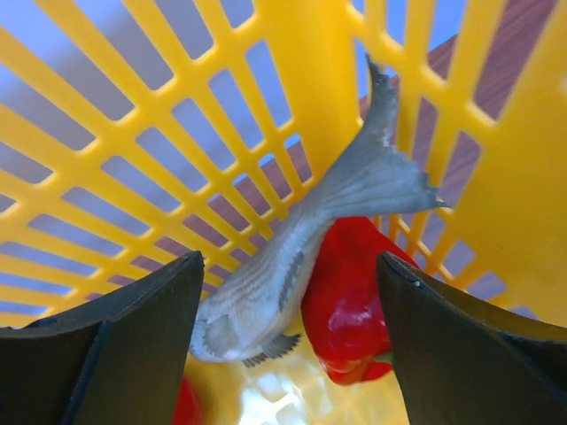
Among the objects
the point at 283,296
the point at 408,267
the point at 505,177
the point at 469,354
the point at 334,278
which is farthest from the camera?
the point at 334,278

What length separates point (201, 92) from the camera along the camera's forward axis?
118 millimetres

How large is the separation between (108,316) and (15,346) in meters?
0.032

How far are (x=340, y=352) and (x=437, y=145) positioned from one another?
0.341ft

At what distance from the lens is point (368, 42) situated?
0.113 metres

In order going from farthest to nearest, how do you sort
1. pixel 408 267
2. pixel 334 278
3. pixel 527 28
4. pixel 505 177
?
pixel 527 28 → pixel 334 278 → pixel 408 267 → pixel 505 177

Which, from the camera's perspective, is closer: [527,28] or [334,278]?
[334,278]

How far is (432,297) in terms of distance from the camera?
92 mm

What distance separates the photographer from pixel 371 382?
0.695 ft

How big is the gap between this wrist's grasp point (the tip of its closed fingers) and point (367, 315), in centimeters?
4.8

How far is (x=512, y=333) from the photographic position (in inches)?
2.45

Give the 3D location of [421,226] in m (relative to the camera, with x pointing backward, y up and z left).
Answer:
(-0.162, -0.004, -0.061)

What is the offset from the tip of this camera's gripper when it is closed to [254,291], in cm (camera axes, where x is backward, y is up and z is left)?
(-0.4, -1.5, 1.4)

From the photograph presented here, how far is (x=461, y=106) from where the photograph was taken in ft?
0.307

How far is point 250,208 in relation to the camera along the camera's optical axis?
7.01 inches

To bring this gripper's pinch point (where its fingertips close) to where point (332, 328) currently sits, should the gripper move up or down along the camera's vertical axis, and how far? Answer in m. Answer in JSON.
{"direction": "down", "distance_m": 0.035}

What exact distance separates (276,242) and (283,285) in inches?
0.70

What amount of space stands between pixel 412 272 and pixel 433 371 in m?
0.035

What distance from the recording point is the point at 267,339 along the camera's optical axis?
0.523 feet

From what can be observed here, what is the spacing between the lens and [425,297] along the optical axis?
0.310 feet

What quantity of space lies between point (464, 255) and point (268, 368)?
147mm

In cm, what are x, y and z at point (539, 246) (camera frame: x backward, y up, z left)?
(-9.9, -0.8, -7.1)

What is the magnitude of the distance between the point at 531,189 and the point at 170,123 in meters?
0.111

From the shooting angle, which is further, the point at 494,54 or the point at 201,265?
the point at 494,54

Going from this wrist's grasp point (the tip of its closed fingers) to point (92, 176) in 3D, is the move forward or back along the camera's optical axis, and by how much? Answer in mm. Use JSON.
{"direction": "back", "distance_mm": 30}

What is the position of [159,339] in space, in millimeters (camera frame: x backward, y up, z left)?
(-101, -36, 38)
